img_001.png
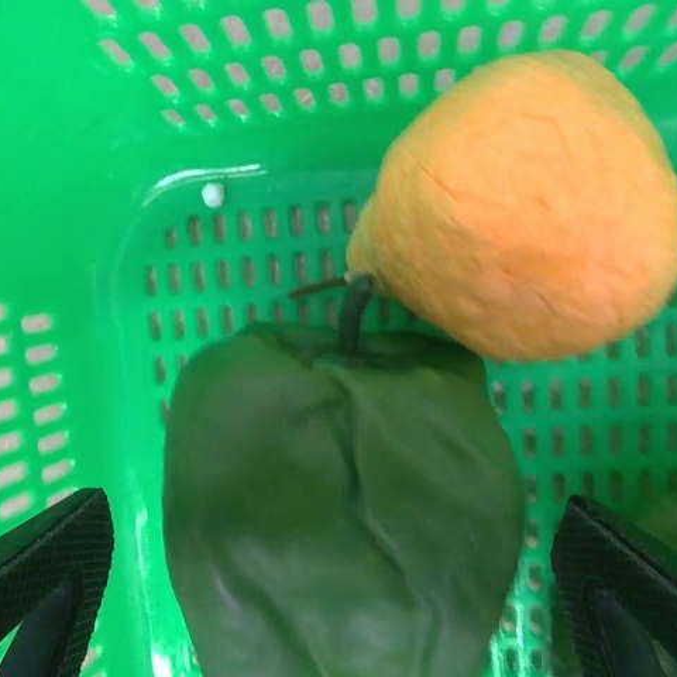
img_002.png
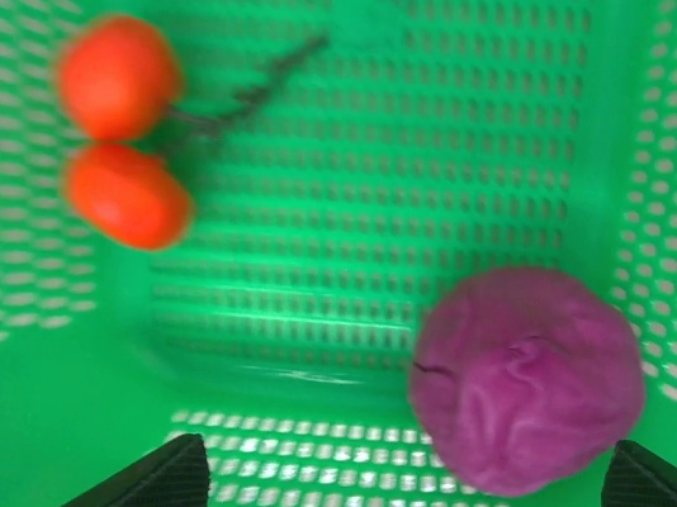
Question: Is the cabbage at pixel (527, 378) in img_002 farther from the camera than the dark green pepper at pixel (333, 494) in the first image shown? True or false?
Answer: true

